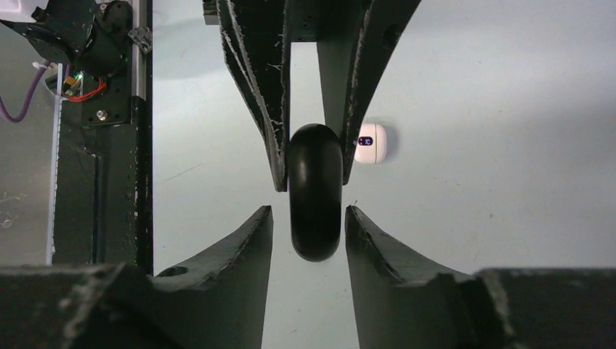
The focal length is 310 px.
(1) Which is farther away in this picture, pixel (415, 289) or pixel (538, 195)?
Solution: That's pixel (538, 195).
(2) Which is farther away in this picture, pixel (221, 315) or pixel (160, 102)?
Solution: That's pixel (160, 102).
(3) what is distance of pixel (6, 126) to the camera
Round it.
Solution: Roughly 47 cm from the viewpoint.
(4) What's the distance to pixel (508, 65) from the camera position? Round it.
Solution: About 44 cm from the camera.
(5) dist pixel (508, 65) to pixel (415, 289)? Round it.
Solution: Around 50 cm, point to point.
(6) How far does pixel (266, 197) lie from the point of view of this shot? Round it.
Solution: Around 43 cm.
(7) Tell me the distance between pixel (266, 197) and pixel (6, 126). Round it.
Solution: Just about 41 cm.
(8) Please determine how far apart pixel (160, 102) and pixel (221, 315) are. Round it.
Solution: About 47 cm.
